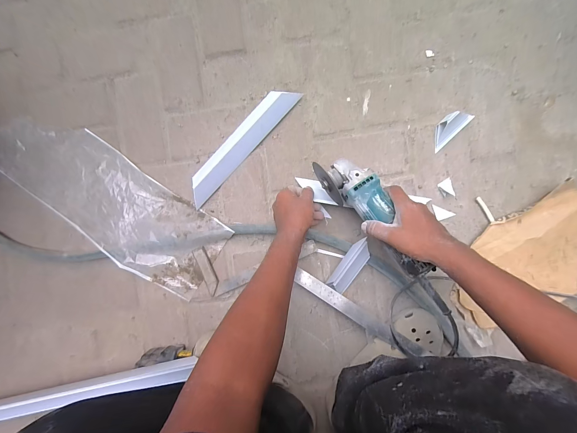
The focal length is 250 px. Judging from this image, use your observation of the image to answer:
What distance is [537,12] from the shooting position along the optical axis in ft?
1.679

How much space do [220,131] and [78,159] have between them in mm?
343

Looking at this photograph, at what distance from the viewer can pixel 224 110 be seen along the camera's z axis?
551 mm

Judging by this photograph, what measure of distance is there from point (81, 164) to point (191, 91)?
30.6cm

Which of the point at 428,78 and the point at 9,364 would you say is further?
the point at 9,364

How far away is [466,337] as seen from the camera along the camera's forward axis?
526 mm

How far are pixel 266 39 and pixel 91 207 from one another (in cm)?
54.2

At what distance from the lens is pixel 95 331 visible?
0.591m

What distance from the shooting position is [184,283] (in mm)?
569

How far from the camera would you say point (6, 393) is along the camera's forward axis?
2.021 ft

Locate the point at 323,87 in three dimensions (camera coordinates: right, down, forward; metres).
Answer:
(0.076, -0.279, 0.549)

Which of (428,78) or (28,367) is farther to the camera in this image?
(28,367)

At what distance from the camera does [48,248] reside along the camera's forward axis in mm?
579

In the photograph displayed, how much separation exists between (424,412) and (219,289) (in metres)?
0.441

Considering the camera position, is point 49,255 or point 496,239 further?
point 49,255

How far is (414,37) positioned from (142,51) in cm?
59.3

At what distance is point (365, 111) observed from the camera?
1.787 feet

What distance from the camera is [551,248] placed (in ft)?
1.649

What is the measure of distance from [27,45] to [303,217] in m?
0.768

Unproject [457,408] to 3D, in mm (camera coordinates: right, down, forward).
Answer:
(119, 136, 179)

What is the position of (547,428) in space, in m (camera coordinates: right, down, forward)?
(0.148, 0.122, 0.146)
